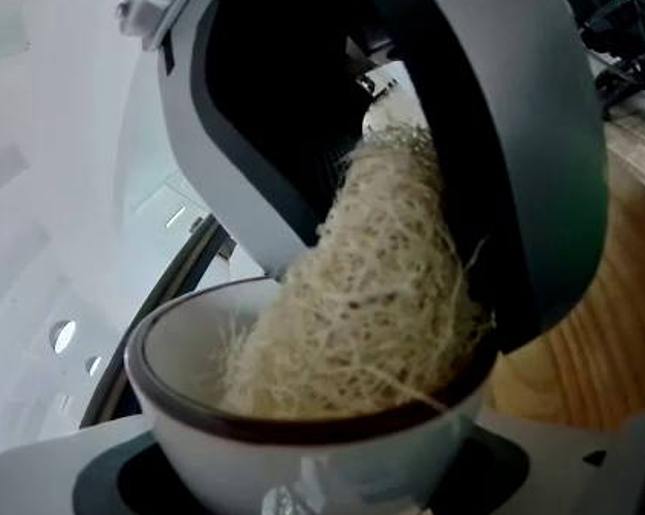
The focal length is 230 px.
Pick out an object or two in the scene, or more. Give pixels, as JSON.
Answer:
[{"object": "white cup", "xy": [315, 450]}, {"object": "brush", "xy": [370, 295]}]

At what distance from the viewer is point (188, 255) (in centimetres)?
50.6

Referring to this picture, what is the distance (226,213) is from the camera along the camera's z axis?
6.1 centimetres

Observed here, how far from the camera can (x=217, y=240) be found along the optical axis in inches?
23.19

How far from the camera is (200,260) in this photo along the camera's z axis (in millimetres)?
517

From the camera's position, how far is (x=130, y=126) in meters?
1.533

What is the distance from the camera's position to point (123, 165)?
1762mm

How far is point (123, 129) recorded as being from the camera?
1445 millimetres

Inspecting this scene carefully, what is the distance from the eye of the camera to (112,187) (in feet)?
5.953
